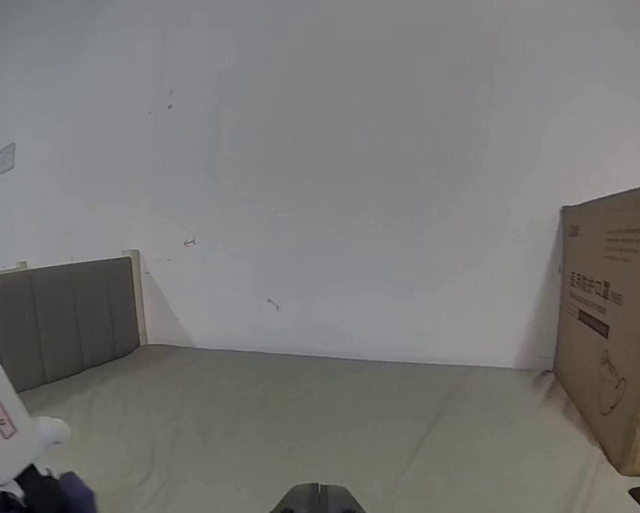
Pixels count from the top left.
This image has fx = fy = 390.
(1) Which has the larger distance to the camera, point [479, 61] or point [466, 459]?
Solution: point [479, 61]
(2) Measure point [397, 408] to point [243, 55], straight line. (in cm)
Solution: 127cm
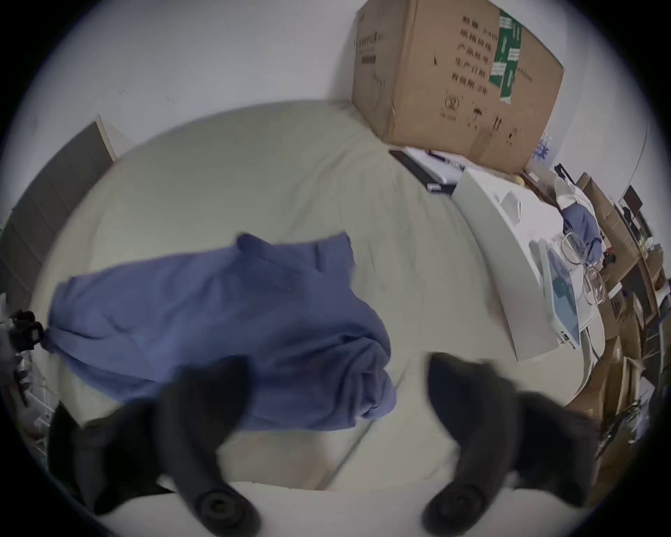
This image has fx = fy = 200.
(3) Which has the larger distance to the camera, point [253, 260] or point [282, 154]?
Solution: point [282, 154]
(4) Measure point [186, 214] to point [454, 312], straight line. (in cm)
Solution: 38cm
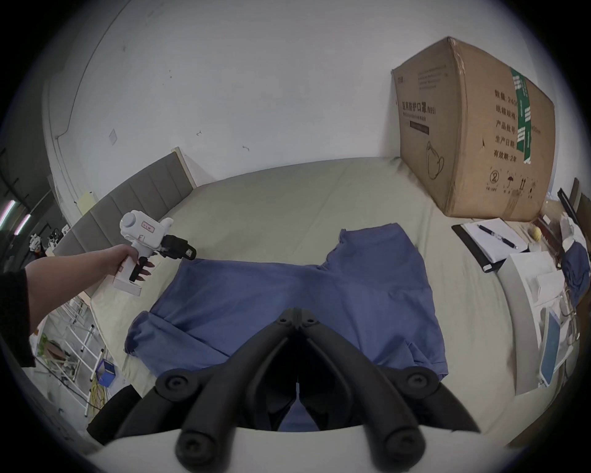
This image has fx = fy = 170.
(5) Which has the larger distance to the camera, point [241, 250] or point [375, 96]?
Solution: point [375, 96]
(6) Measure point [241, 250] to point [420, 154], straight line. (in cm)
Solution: 73cm
